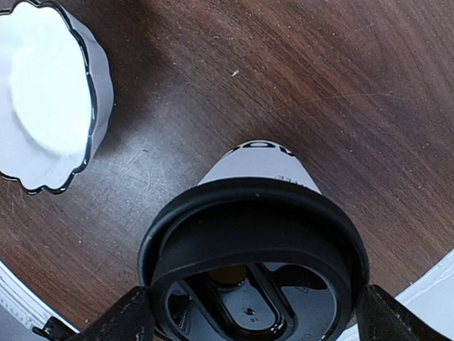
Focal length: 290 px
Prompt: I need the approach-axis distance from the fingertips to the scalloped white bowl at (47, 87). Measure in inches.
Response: That'd be 4.8 inches.

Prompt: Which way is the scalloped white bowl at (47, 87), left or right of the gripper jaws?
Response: I'm going with left.

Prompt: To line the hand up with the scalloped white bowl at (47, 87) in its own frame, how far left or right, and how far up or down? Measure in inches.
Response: Go 6.4 inches left and 2.5 inches up.

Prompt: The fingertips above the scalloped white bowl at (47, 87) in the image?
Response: No.

